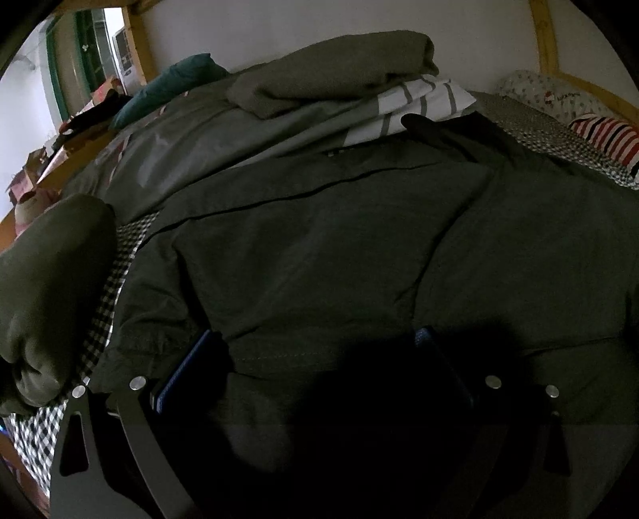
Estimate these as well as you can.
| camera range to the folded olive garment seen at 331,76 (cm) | 26.4 |
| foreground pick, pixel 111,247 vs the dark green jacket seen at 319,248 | dark green jacket seen at 319,248 |
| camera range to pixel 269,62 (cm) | 73.1 |
